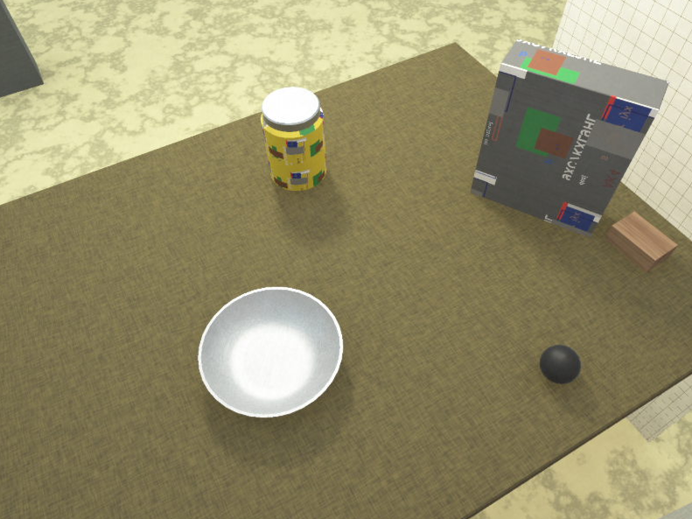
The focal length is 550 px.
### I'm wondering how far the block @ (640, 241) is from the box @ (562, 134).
Approximately 7 inches

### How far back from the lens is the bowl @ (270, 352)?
Approximately 25 inches

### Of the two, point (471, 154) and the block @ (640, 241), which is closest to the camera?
The block @ (640, 241)

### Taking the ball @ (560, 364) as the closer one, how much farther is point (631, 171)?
Approximately 21 inches

